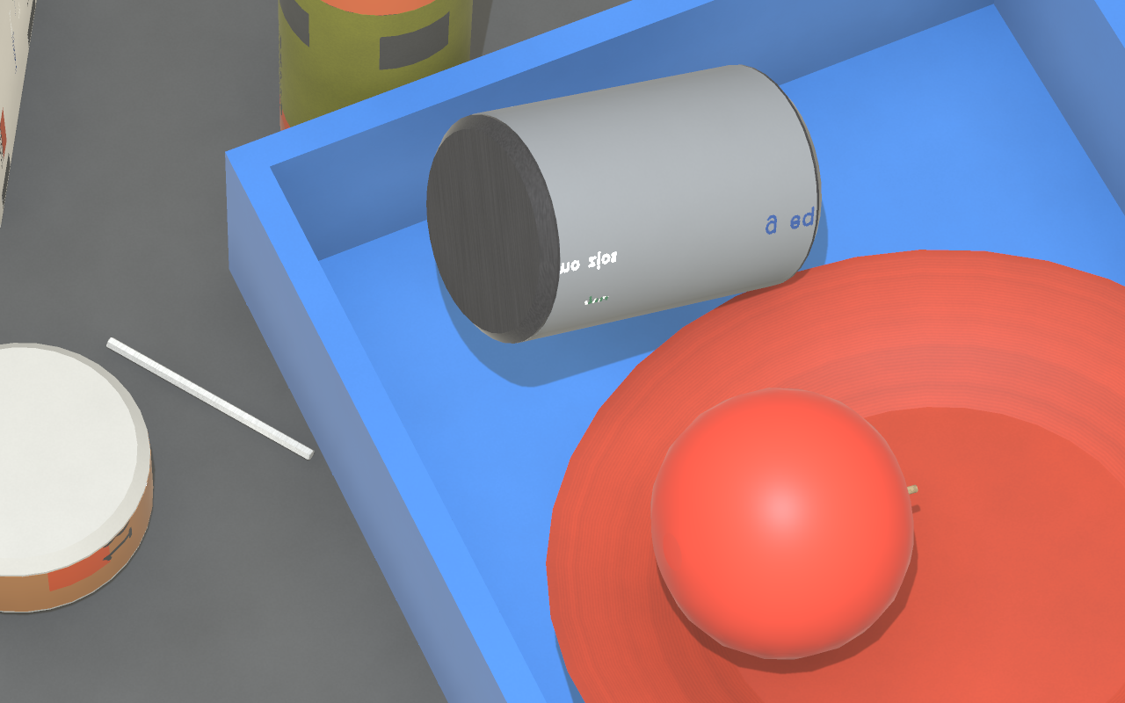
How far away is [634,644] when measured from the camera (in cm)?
138.8

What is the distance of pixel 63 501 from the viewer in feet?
4.65

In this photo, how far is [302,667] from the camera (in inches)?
56.34

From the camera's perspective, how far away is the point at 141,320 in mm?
1491

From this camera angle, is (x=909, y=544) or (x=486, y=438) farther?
(x=486, y=438)

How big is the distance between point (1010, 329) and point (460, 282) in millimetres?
183

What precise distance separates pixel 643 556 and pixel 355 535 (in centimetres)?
10.3

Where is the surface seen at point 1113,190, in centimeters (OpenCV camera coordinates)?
(19.0, -5.6, 152.8)

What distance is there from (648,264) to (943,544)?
0.13m

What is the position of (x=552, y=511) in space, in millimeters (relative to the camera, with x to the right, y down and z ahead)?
(-3, 51, 1413)

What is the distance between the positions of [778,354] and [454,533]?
0.14 m

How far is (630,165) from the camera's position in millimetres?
1395

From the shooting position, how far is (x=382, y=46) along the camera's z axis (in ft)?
4.70

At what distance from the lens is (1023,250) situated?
1518 millimetres

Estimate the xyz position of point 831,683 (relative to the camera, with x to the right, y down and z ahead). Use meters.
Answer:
(0.084, 0.104, 1.384)

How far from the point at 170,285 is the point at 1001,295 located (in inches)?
11.01

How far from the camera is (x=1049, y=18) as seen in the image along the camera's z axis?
1525 mm

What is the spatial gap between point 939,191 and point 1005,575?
177 mm

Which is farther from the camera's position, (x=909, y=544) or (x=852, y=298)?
(x=852, y=298)

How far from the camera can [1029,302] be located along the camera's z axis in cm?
145.6

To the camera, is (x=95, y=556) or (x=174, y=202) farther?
(x=174, y=202)
